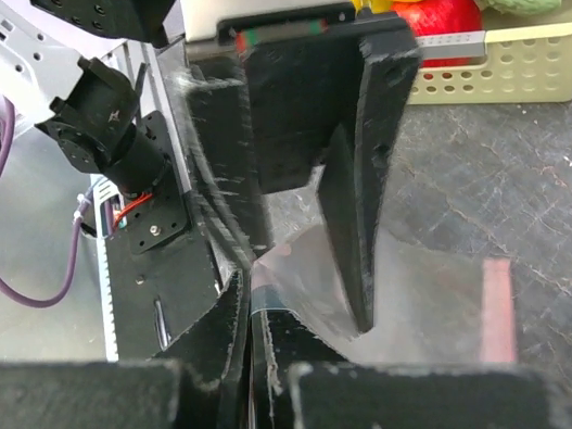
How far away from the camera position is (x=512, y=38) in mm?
325

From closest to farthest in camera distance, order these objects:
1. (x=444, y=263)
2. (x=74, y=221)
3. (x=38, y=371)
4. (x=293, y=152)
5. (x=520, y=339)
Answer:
(x=38, y=371), (x=293, y=152), (x=520, y=339), (x=444, y=263), (x=74, y=221)

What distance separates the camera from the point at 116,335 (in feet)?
1.425

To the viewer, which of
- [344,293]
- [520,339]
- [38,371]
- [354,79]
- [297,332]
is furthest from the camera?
[520,339]

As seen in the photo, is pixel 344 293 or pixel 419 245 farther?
pixel 419 245

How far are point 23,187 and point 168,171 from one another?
0.881 feet

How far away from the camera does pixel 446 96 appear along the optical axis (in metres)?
0.409

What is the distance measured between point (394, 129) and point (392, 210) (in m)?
0.221

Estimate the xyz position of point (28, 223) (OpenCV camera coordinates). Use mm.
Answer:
(-333, 11, 585)

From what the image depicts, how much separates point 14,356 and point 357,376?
1.795 feet

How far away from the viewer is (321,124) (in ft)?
0.616

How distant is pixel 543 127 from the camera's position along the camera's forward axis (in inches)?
14.85

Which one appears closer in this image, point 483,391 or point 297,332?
point 483,391

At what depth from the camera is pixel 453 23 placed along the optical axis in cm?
38.0

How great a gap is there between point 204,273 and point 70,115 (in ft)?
0.600

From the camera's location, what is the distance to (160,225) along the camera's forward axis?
0.476 metres

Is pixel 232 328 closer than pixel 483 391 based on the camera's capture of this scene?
No

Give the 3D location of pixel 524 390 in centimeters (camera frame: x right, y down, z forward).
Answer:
(1.7, 1.2, 3.4)

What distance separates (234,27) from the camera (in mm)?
154

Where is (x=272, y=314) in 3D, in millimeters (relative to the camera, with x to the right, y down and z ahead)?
(-3, 22, 102)

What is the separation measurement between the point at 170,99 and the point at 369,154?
468 millimetres

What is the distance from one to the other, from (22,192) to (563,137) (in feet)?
2.077

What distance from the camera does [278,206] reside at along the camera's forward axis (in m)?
0.440
